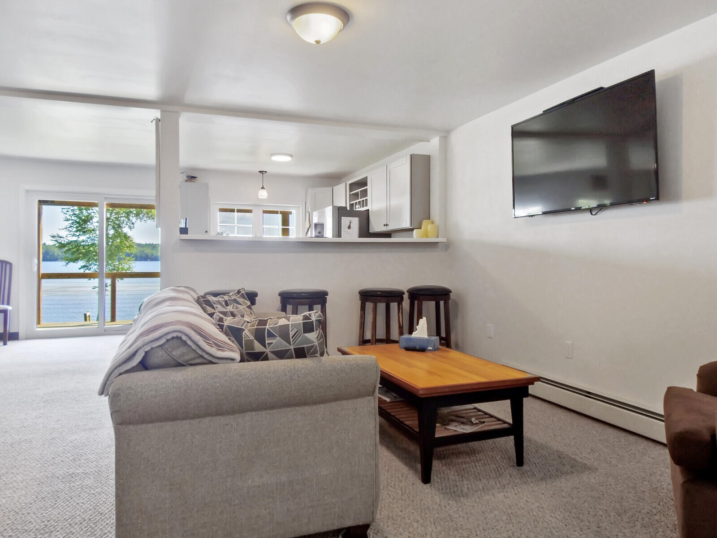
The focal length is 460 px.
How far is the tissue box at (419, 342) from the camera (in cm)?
292.7
